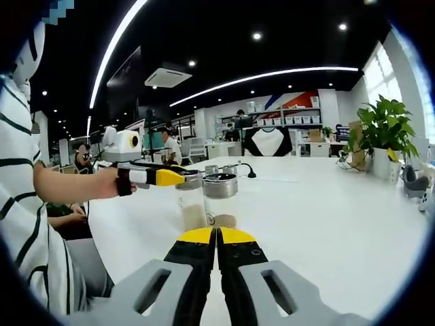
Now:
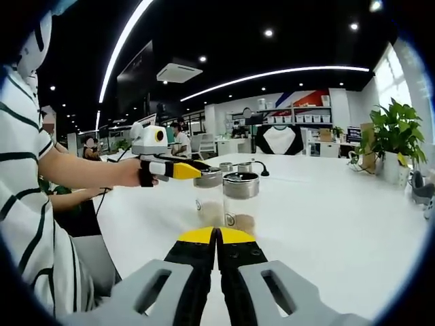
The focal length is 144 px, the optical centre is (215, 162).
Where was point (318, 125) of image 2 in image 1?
[308, 126]
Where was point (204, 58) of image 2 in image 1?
[194, 63]
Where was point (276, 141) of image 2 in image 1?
[265, 143]
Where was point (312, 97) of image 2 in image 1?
[302, 98]
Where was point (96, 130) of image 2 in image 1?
[87, 135]
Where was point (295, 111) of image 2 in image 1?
[284, 112]
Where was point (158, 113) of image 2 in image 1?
[147, 118]
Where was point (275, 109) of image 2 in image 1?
[264, 111]
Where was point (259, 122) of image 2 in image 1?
[248, 125]
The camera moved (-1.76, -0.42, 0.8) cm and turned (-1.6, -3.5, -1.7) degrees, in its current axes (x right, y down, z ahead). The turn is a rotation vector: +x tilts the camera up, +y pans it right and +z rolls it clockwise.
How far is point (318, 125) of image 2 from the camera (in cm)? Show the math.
Match in image 1: (308, 126)
Lens distortion: too large to triangulate
Depth ~ 369.5 cm
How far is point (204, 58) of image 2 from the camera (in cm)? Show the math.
Match in image 1: (194, 63)
Lens distortion: too large to triangulate
Depth ~ 256.7 cm
